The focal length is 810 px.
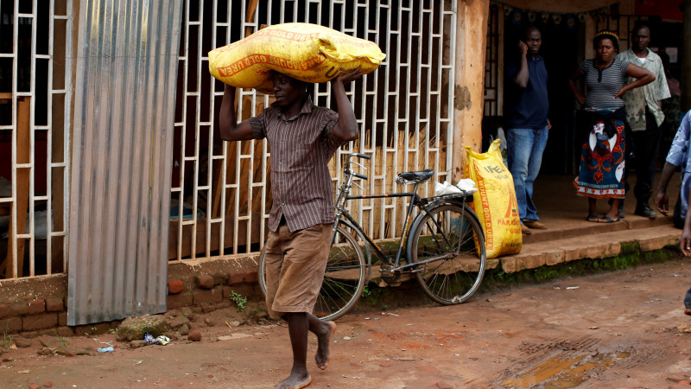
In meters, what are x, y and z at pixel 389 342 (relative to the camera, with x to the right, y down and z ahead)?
(0.30, 1.02, 5.56)

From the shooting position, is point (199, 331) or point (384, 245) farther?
point (384, 245)

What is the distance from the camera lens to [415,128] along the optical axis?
7.06 meters

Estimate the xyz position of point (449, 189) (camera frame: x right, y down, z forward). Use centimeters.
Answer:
(86, -4, 669)

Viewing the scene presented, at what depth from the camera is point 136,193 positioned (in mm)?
5441

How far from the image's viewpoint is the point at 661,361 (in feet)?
17.0

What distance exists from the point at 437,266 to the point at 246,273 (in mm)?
1631

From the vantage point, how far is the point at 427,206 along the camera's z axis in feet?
21.5

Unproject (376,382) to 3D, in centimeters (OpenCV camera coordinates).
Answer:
(18, 109, 471)

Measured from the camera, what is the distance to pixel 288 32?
436 centimetres

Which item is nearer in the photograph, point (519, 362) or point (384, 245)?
point (519, 362)

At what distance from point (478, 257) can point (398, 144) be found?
120 cm

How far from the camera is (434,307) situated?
21.9ft

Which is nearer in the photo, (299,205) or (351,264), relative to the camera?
(299,205)

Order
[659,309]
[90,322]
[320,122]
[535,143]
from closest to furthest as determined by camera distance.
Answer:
1. [320,122]
2. [90,322]
3. [659,309]
4. [535,143]

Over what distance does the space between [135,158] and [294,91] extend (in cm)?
149

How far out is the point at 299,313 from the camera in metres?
4.47

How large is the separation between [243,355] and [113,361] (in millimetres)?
788

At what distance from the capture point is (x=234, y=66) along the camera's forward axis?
4.57 metres

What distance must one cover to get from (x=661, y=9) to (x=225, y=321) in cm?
934

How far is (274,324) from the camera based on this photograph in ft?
19.6

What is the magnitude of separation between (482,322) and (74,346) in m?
2.94

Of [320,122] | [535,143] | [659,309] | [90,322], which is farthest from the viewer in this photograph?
[535,143]
